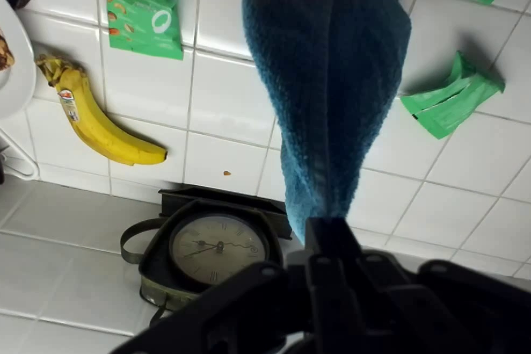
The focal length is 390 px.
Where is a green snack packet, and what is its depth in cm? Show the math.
Location: (143, 19)
Endpoints: (109, 30), (179, 30)
Size in pixels = 179 - 109 = 70 px
True size ~ 8.2 cm
Distance = focal length * true size / size in pixels = 390 * 8.2 / 70 = 45.7 cm
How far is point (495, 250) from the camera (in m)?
0.620
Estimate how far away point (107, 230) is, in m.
0.566
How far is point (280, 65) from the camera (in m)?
0.165
